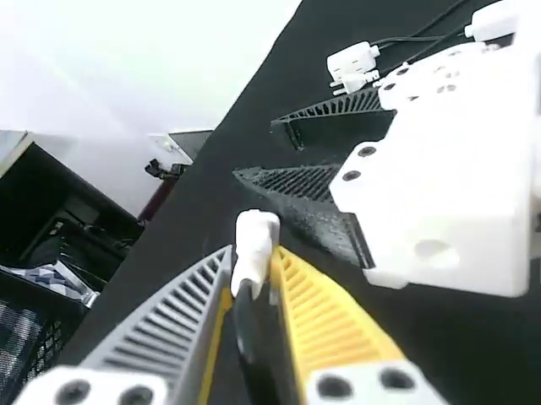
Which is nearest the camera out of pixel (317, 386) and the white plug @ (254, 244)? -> Pixel (317, 386).
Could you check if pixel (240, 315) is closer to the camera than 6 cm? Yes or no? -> No.
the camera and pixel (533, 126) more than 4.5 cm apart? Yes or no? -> Yes.
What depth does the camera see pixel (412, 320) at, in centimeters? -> Around 26.0 cm.
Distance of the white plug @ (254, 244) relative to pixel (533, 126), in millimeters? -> Around 85 mm.
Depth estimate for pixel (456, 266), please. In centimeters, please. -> Around 10.8 cm.
